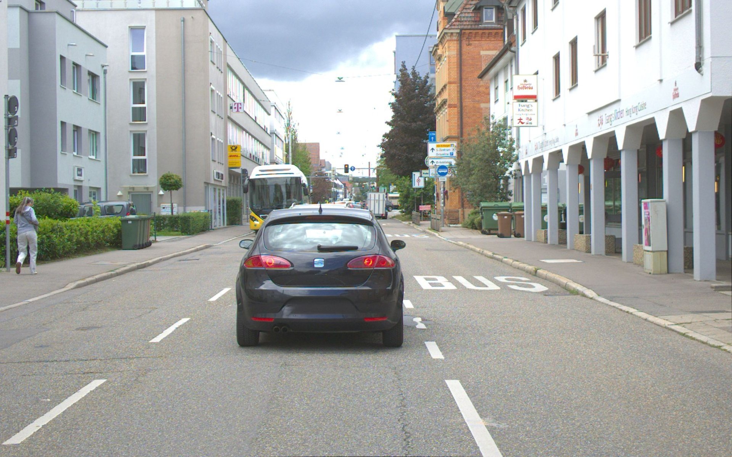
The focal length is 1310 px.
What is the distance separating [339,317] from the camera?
41.2 ft

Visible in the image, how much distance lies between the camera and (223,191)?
7454 cm

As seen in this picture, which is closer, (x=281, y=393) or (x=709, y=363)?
(x=281, y=393)

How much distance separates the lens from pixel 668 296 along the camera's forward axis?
20542mm

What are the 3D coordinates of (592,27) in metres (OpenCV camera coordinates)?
(6.11, -5.22, 34.87)

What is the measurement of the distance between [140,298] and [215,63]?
4989 centimetres

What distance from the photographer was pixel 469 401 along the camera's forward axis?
9965 mm

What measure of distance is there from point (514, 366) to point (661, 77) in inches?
606

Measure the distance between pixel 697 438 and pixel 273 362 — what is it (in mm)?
4842

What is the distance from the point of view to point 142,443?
828cm

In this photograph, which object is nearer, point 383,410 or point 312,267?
point 383,410

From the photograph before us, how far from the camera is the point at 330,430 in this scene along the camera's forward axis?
28.5ft

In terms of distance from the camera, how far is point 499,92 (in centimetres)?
7791

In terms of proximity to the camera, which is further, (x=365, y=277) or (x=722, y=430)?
(x=365, y=277)

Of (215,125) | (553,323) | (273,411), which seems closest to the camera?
(273,411)

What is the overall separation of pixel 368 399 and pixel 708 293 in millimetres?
12235

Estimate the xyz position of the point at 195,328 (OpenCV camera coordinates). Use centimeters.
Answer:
(-202, 125, 1569)

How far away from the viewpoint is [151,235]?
41.9 metres

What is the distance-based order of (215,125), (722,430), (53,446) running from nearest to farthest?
(53,446) < (722,430) < (215,125)

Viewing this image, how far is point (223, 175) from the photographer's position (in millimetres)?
72374

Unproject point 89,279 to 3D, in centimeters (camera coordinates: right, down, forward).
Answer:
(-530, 107, 2519)

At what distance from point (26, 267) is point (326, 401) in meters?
19.6

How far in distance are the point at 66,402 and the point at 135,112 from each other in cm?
6088
